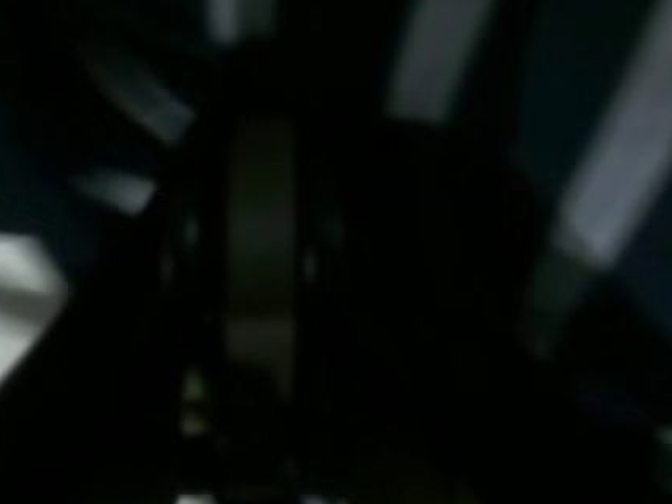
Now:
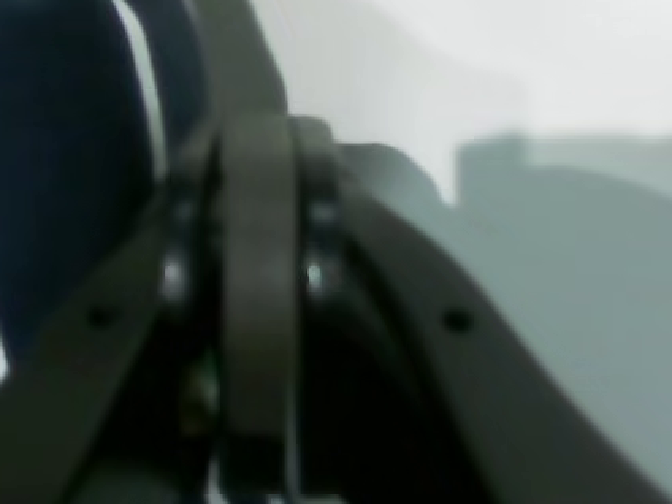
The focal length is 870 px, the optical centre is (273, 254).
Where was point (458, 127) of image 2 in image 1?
out of view
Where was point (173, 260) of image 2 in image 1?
on the gripper
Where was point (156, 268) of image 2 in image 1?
on the gripper
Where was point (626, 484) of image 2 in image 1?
on the gripper
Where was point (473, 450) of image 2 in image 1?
on the gripper
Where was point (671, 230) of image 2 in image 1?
out of view
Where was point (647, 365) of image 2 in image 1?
out of view
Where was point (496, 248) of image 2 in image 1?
out of view
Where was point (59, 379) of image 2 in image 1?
on the gripper
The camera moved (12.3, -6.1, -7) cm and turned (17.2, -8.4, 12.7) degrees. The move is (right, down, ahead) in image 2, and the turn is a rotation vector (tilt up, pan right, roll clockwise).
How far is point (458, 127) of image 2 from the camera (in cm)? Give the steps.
Match in image 1: out of view, so can't triangulate
Depth ≈ 14.9 cm
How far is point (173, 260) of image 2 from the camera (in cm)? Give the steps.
Match in image 1: it moves with the camera, so can't triangulate
Depth ≈ 9.1 cm
